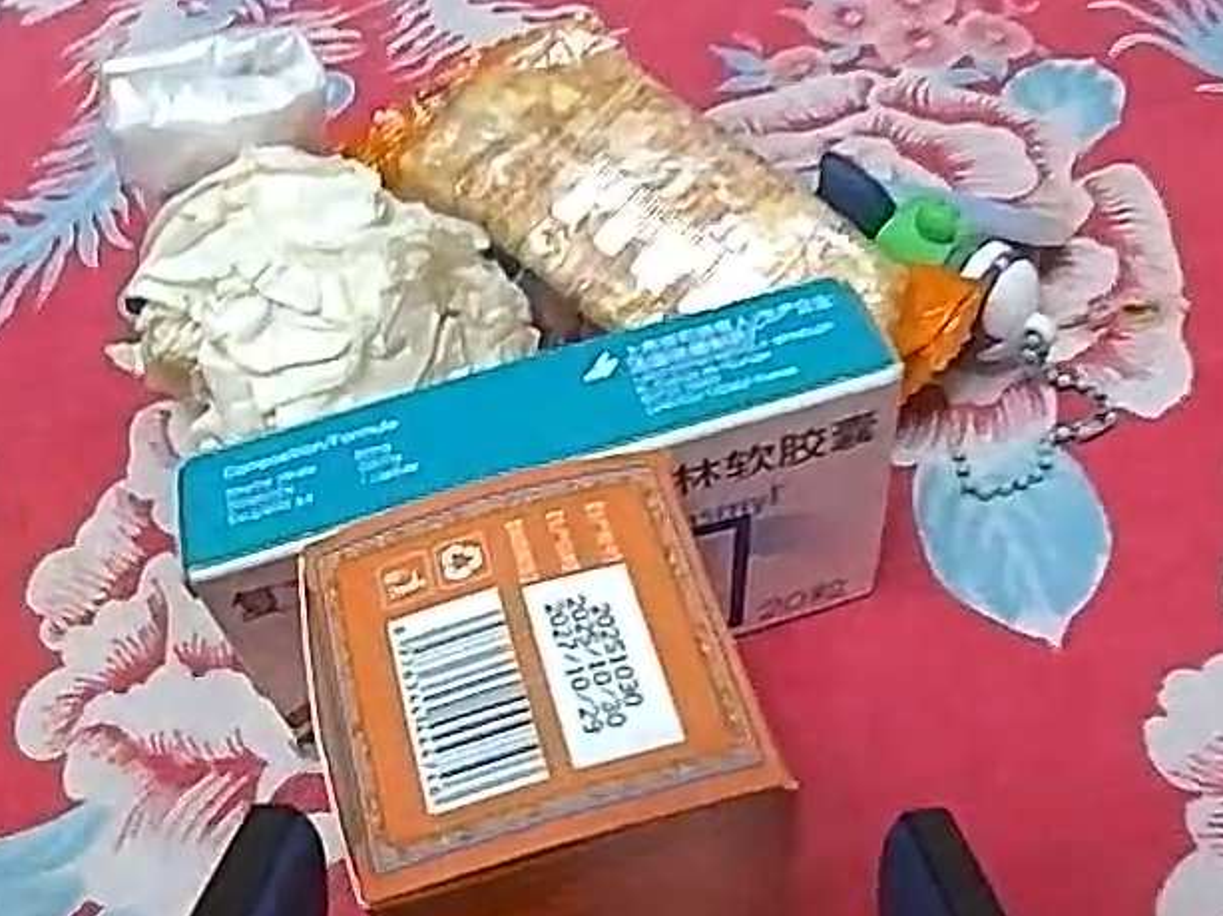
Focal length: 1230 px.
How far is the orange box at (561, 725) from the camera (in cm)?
12.1
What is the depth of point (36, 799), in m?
0.174
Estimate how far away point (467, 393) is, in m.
0.147
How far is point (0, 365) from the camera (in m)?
0.237
